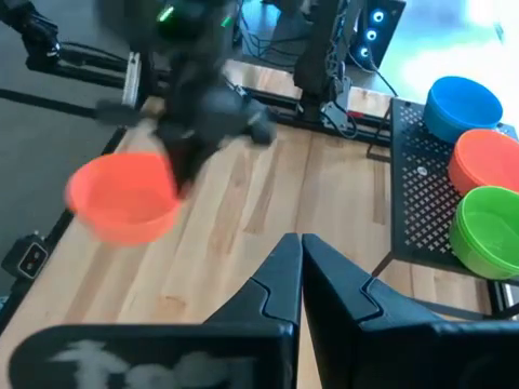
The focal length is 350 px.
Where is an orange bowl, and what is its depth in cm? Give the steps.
Pixel: (121, 198)
Opposite edges: (119, 153), (125, 245)
Size in the image = sqrt((125 - 119)**2 + (245 - 153)**2) = 92 px
True size ~ 10.4 cm
Distance = focal length * true size / size in the image = 350 * 10.4 / 92 = 39.6 cm
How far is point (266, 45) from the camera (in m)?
2.13
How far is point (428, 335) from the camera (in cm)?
4.1
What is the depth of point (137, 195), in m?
0.41
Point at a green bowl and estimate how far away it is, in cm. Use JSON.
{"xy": [504, 237], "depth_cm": 47.3}
